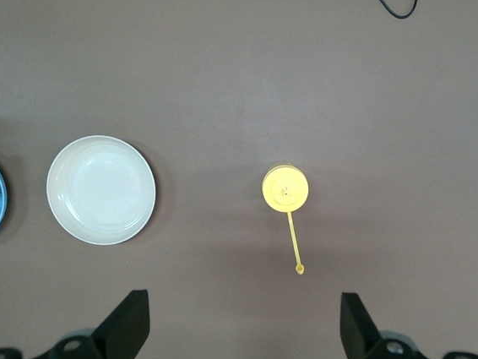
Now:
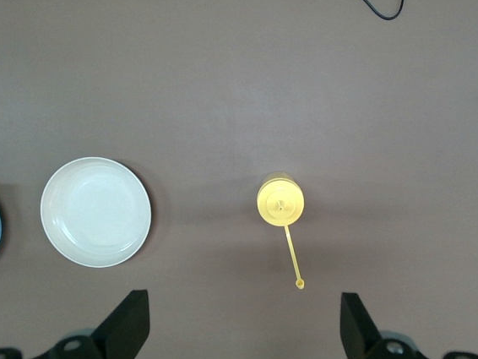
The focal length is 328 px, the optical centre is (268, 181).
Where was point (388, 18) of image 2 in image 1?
[400, 16]
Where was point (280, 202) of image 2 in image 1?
[286, 188]
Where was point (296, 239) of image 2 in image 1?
[297, 227]
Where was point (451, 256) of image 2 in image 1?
[447, 254]
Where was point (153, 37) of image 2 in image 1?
[168, 21]
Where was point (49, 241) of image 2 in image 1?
[53, 215]
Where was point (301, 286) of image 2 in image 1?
[300, 272]
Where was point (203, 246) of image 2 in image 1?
[204, 230]
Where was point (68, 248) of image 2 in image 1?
[72, 224]
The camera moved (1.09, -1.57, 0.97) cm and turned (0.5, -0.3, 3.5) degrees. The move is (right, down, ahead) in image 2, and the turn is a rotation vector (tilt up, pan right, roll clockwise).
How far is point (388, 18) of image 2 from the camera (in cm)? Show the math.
In image 1: (400, 16)
Lens distortion: small
With the camera's turn undone = (400, 16) rotated by (-0.5, 0.3, -3.5) degrees = (391, 11)
Parallax in y = 11 - 18 = -7 px, too small to triangulate
Depth ≈ 56.3 cm
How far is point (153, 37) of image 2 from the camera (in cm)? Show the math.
In image 1: (168, 21)
Lens distortion: small
With the camera's turn undone = (168, 21) rotated by (-0.5, 0.3, -3.5) degrees = (161, 31)
Parallax in x = 161 - 153 = 8 px, too small to triangulate
Depth ≈ 57.2 cm
